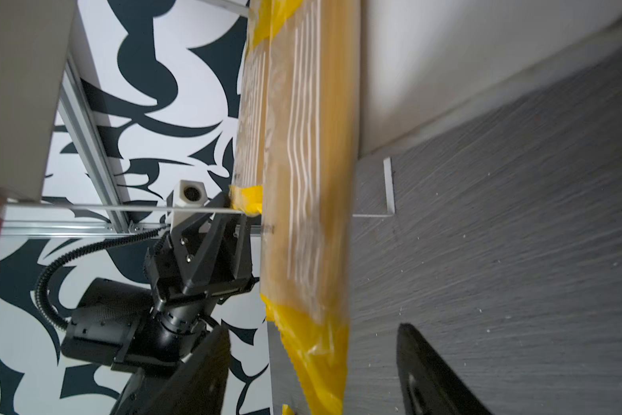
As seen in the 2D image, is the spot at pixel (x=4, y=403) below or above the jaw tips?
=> Below.
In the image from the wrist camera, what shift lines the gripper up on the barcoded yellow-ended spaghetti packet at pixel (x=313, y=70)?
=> Right 0.1 cm, up 7.7 cm.
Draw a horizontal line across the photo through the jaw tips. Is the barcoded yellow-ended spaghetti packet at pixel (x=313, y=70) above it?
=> Yes.
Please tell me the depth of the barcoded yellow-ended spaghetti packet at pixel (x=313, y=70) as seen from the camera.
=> Approximately 11.0 cm.
